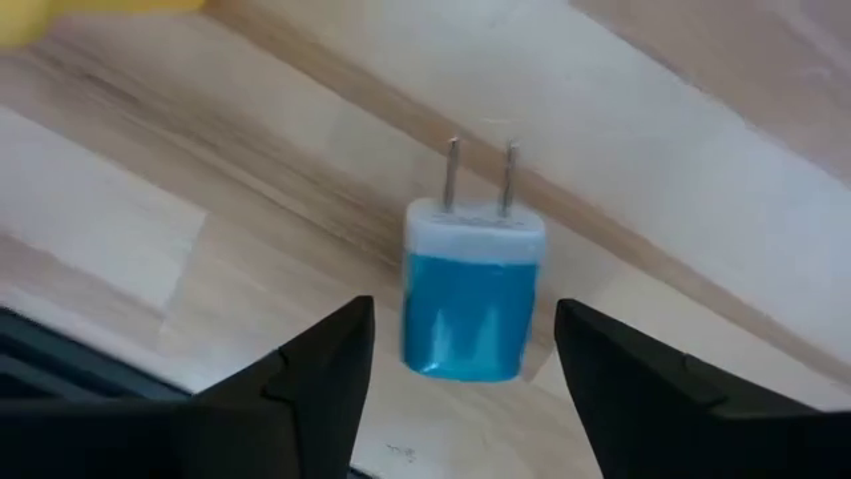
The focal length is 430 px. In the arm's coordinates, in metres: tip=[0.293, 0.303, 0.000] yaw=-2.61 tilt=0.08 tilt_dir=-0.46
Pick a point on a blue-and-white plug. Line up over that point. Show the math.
Blue-and-white plug: pixel (472, 293)
Going straight down, the gripper lands at: (466, 316)
Error right in the picture ≈ 0.000 m
Error up in the picture ≈ 0.012 m
Picture right, in the arm's axes = (cos(yaw), sin(yaw)) = (cos(-2.61), sin(-2.61)) = (-0.862, -0.507)
Picture up, in the arm's axes = (-sin(yaw), cos(yaw)) = (0.507, -0.862)
Move = error right × picture right + error up × picture up = 0.000 × (-0.862, -0.507) + 0.012 × (0.507, -0.862) = (0.006, -0.010) m
New position = tip + move = (0.293, 0.303) + (0.006, -0.010) = (0.299, 0.293) m
Length of the move = √(0.006² + (-0.010)²) = 0.012 m
Lined up already (within 0.02 m)? 0.012 < 0.02, so yes
